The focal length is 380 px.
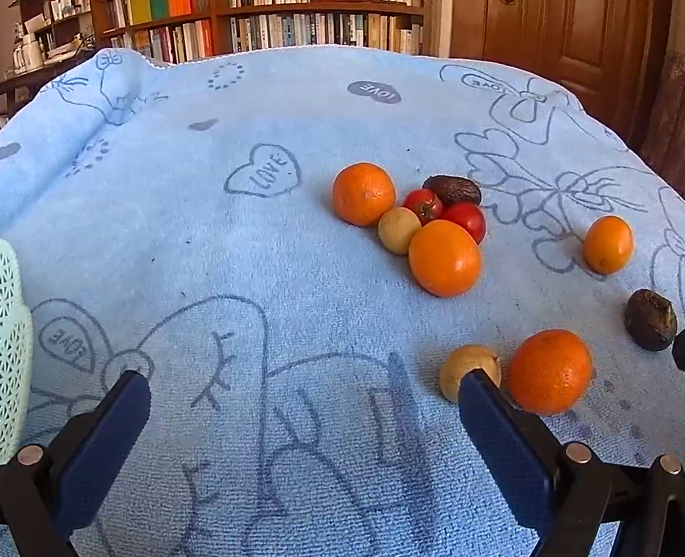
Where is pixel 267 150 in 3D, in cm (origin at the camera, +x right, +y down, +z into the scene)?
(-6.2, -10.8, 30.3)

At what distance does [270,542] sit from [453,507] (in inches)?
2.58

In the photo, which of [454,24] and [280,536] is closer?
[280,536]

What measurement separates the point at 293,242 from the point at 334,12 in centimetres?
124.8

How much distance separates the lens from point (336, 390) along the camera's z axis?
0.154 metres

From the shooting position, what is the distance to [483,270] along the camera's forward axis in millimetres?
214

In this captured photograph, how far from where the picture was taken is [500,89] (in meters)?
0.484

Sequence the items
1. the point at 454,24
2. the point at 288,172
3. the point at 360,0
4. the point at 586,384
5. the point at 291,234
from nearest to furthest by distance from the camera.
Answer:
1. the point at 586,384
2. the point at 291,234
3. the point at 288,172
4. the point at 360,0
5. the point at 454,24

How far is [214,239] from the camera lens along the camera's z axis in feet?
0.722

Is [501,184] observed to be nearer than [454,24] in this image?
Yes

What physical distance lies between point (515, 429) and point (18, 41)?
2932 millimetres

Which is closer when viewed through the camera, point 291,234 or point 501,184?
point 291,234

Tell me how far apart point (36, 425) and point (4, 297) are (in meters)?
0.061

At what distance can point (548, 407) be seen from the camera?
0.134 m

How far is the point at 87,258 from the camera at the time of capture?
20.2cm

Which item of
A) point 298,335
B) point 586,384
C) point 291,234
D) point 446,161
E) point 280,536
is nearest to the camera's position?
point 280,536

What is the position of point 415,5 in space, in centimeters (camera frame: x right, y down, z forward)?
(26.4, -87.5, 98.6)

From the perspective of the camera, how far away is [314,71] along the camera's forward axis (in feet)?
1.517

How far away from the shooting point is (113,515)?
101 mm

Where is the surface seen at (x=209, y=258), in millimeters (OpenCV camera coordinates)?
(-76, -12, 208)

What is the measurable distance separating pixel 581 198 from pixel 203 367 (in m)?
0.324

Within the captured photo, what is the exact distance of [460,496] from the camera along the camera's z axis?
119mm

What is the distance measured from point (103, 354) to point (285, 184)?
0.567ft
